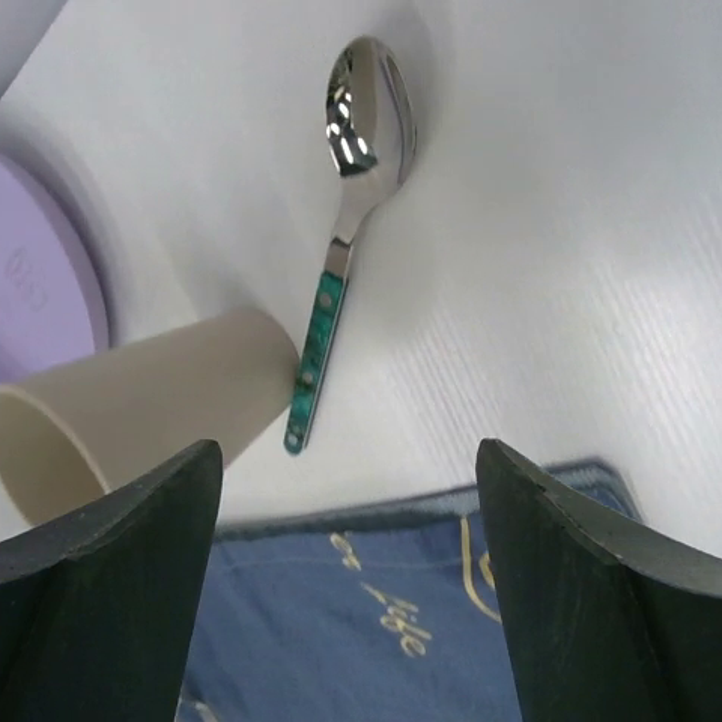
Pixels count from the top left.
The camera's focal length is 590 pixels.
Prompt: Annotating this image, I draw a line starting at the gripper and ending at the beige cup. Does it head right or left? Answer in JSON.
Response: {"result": "left"}

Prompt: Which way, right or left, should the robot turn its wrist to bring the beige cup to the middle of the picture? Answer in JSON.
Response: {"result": "left"}

